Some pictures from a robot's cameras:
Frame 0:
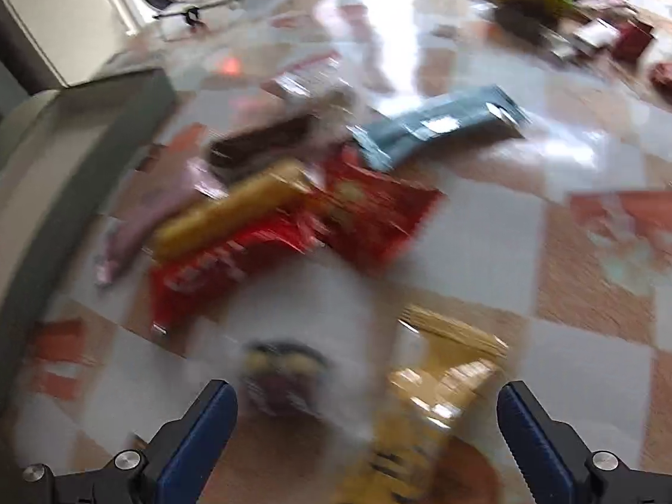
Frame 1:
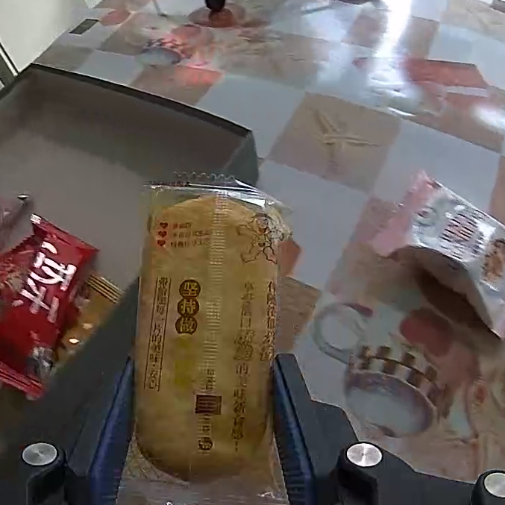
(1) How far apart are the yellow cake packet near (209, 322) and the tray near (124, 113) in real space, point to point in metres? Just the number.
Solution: 0.208
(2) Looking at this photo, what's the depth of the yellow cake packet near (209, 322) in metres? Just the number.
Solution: 0.115
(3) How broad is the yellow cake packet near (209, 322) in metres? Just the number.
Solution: 0.035
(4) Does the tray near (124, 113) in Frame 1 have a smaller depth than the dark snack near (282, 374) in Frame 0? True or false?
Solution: false
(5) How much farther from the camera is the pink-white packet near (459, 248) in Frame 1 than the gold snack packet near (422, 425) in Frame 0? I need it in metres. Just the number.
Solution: 0.067
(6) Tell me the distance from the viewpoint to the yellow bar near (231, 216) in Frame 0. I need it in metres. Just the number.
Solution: 0.154
